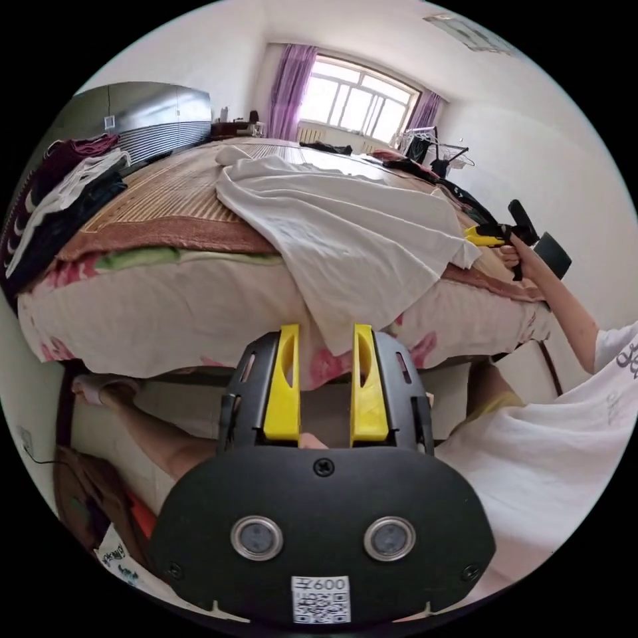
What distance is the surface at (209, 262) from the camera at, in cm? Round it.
Roughly 19 cm.
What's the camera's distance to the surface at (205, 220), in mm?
Roughly 215 mm.
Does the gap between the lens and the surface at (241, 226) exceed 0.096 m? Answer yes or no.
Yes.
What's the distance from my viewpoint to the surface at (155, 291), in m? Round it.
Roughly 0.18 m.
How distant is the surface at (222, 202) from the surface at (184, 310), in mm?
Roughly 209 mm.
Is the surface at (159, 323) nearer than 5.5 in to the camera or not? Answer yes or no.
No.
